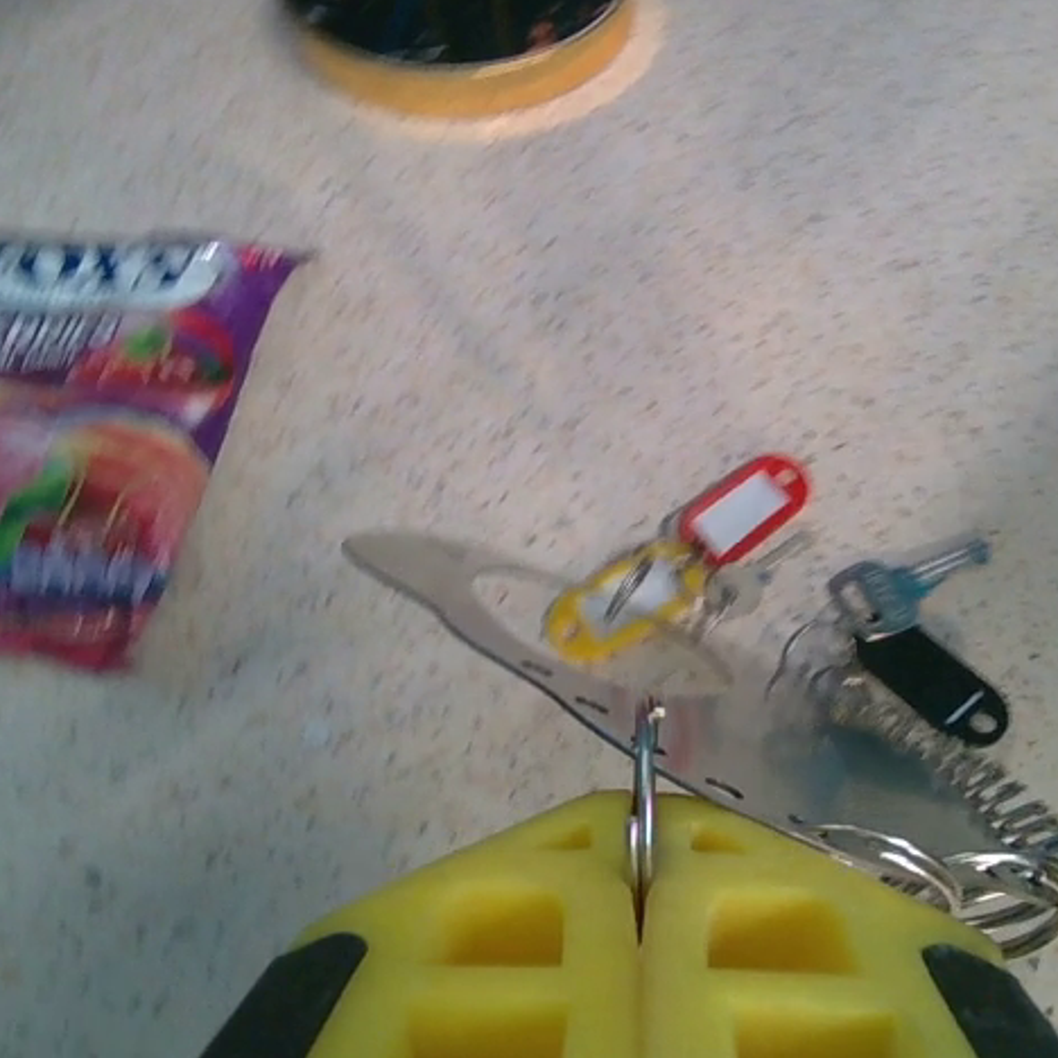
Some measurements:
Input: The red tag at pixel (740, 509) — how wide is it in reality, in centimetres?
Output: Around 2.3 centimetres.
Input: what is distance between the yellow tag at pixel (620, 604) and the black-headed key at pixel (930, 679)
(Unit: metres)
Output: Around 0.090 metres.
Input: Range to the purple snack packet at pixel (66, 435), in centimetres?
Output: Around 25.2 centimetres.
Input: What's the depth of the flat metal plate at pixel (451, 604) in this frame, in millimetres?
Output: Around 261 millimetres.
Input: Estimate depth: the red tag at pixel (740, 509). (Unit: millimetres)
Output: Around 273 millimetres.
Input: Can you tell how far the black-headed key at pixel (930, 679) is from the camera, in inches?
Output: Around 9.7 inches.
